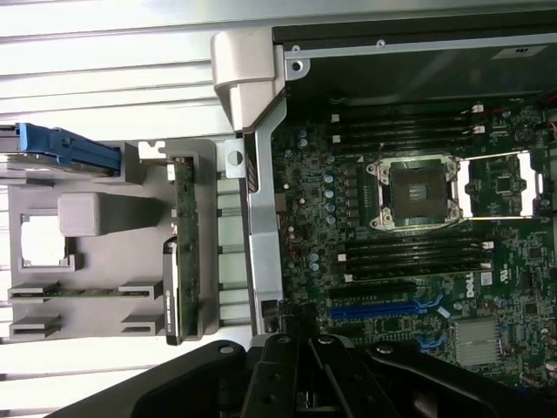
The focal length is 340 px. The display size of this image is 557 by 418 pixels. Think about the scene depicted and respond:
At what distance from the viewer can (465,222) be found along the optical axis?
1.150 ft

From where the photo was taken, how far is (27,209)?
348 millimetres

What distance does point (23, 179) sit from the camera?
1.046 feet

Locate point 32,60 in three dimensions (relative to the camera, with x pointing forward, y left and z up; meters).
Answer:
(0.363, 0.262, 0.164)

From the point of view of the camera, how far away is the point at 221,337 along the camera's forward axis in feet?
1.218

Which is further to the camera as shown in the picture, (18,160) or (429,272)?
(429,272)

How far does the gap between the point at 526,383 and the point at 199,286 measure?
0.358 metres

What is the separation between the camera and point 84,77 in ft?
1.194

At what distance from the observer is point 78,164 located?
0.859 feet

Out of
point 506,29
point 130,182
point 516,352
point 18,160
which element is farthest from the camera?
point 516,352

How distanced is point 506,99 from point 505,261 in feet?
0.547

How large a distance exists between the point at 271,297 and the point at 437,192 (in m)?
0.233

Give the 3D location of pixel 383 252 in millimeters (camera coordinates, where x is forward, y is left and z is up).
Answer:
(349, -108, -39)

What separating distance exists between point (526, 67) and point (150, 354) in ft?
1.446

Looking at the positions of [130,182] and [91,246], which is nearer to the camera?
[130,182]

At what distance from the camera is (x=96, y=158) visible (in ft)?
0.917

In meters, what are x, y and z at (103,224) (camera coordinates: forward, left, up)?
(0.226, 0.116, -0.007)

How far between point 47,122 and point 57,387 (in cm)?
28.8

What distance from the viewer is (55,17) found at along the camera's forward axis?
0.361 meters

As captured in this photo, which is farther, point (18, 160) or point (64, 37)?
point (64, 37)

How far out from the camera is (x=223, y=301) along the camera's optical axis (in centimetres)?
37.0

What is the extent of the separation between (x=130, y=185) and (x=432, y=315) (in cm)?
33.7

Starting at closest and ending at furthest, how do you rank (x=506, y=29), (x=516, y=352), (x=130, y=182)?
(x=506, y=29), (x=130, y=182), (x=516, y=352)
